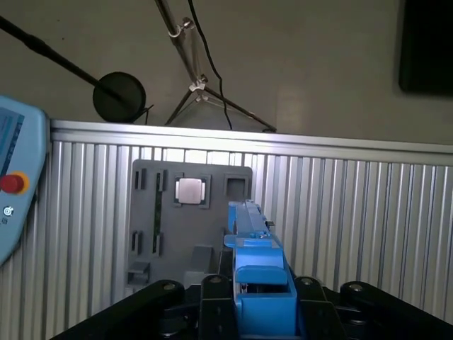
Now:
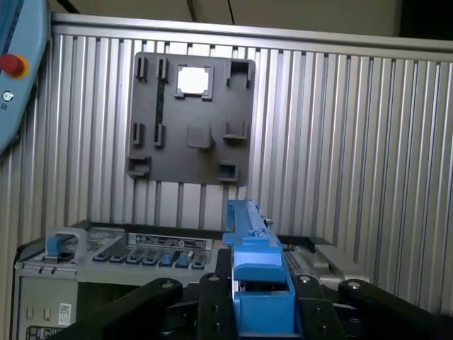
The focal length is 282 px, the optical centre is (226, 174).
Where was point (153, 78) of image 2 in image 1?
[151, 187]
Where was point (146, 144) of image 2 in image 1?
[145, 252]
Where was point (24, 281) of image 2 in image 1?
out of view
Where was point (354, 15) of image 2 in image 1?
[355, 51]
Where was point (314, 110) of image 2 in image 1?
[310, 214]
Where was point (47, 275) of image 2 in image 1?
out of view
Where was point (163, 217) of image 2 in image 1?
hidden
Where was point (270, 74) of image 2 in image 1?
[267, 177]
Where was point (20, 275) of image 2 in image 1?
out of view
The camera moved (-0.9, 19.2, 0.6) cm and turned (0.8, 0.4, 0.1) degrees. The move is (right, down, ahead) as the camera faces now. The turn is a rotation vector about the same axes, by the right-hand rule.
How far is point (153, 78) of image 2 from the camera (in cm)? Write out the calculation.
Same point in image 1: (151, 187)
Lens distortion: small
Without the rotation = (151, 187) rotated by (-0.8, -0.4, -0.1) degrees = (149, 191)
Parallax in y = 191 − 78 = 113 px
Pixels from centre = 191 − 174 = 17 px
Depth = (focal length × move down − pixels from centre × move ahead) / parallax = (282 × 19.2 − 17 × 0.6) / 113 = (5414.4 − 10.2) / 113 = 5404.2 / 113 = 47.8 cm
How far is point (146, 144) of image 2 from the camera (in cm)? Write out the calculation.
Same point in image 1: (145, 252)
Lens distortion: small
Without the rotation = (145, 252) rotated by (-0.8, -0.4, -0.1) degrees = (143, 257)
Parallax in y = 257 − 144 = 113 px
Pixels from centre = 257 − 174 = 83 px
Depth = (focal length × move down − pixels from centre × move ahead) / parallax = (282 × 19.2 − 83 × 0.6) / 113 = (5414.4 − 49.8) / 113 = 5364.6 / 113 = 47.5 cm
